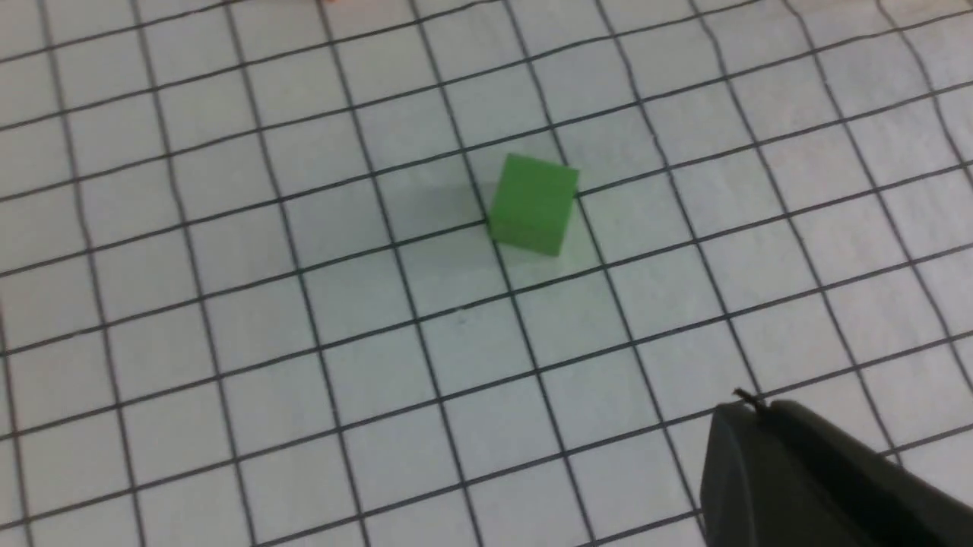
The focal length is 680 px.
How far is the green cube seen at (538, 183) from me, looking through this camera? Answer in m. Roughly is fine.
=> 0.31 meters or so.
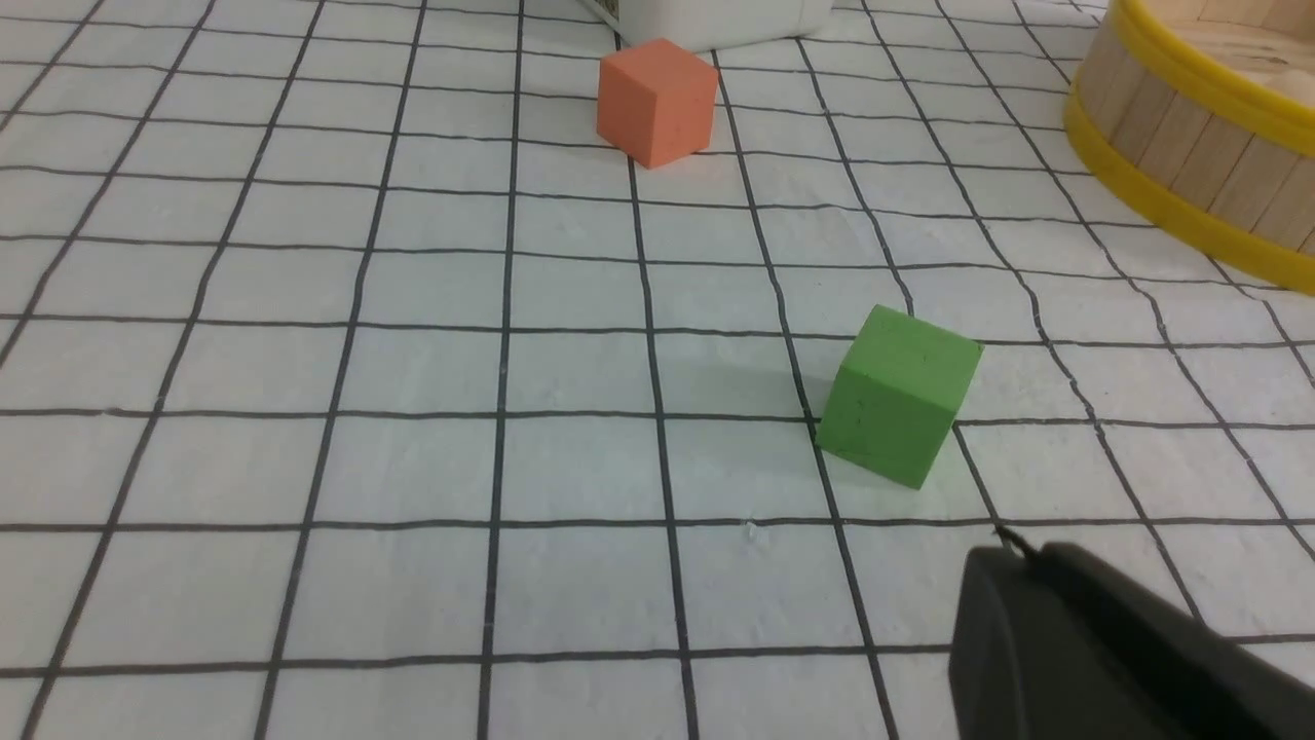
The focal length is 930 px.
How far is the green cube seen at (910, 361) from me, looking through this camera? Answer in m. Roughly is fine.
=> 0.27 meters or so.
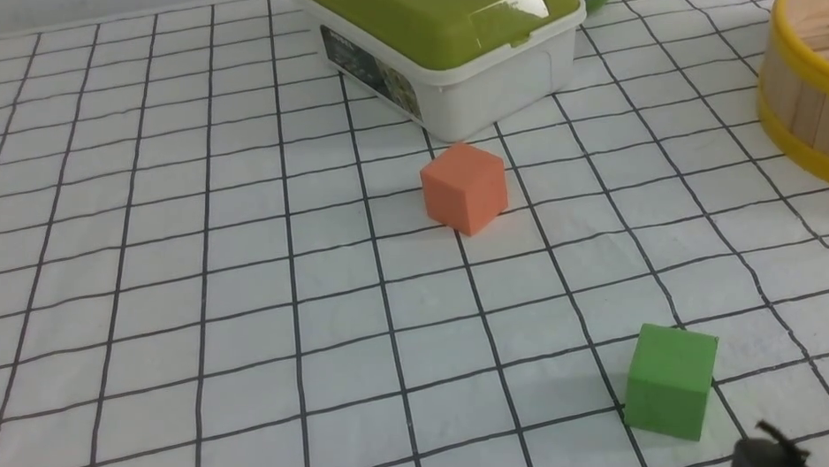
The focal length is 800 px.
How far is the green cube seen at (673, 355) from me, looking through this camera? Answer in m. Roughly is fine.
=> 0.35 meters or so.
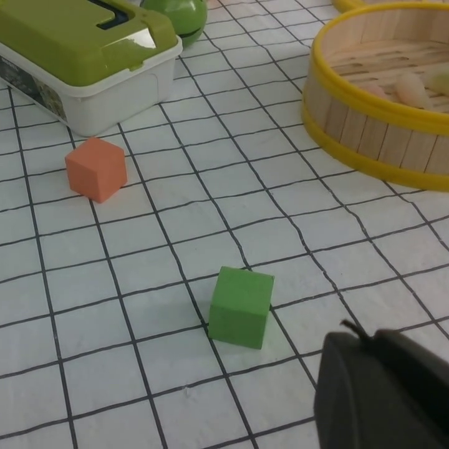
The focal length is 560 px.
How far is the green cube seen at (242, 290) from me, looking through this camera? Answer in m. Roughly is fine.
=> 0.35 meters or so.
